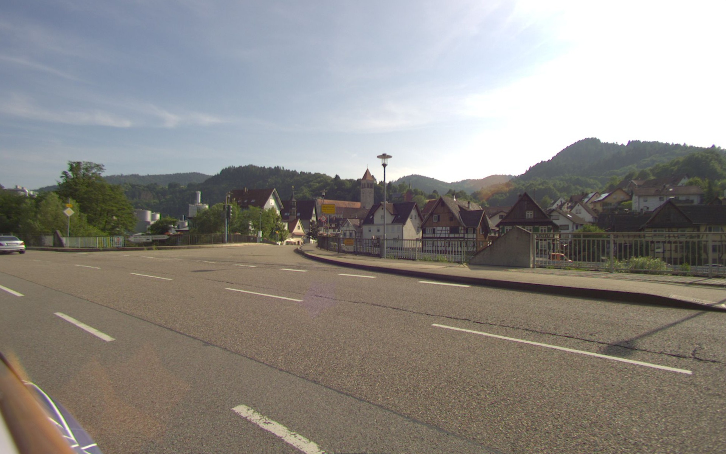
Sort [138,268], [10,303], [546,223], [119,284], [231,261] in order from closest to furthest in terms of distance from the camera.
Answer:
1. [10,303]
2. [119,284]
3. [138,268]
4. [231,261]
5. [546,223]

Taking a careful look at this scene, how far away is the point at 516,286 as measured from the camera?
29.6ft

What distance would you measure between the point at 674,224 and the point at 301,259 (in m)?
64.0

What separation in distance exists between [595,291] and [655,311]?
49.5 inches

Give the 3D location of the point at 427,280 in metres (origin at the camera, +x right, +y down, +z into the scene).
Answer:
(2.03, 1.55, 10.88)

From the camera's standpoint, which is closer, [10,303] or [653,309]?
[653,309]

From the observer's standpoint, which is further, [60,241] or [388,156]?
[60,241]

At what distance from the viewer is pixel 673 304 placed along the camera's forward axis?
6.99m

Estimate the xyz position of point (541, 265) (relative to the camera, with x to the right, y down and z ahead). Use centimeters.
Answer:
(624, 132, 1277)

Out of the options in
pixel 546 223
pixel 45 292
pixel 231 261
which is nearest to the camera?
pixel 45 292

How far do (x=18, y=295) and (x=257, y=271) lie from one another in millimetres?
6630

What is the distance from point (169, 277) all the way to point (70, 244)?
26082 mm

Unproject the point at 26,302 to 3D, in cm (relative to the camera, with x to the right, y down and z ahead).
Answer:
(-705, 159, 805)

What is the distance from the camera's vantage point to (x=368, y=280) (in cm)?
1120

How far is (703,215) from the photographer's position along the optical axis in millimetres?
56858

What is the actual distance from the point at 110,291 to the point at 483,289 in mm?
9343

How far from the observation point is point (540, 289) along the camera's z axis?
8.64 metres

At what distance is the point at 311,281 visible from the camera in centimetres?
1093

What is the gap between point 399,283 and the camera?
10562 millimetres

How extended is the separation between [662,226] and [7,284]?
7468 cm

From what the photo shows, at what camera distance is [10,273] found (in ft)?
46.7

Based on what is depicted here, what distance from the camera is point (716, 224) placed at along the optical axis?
55.3 metres

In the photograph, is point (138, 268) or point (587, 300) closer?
point (587, 300)
